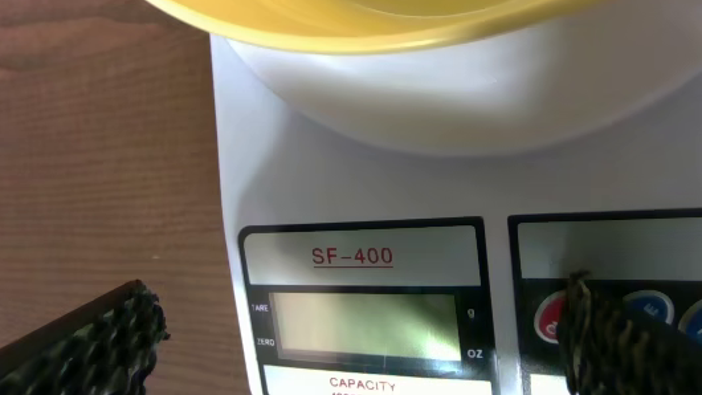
**Question:** Any idea how wide the display at (329,324) is? Answer in cm. Answer in JSON.
**Answer:** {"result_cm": 1.7}

**Question:** What's the range from the camera to the display at (329,324)? Answer in cm. Answer in JSON.
**Answer:** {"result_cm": 11.7}

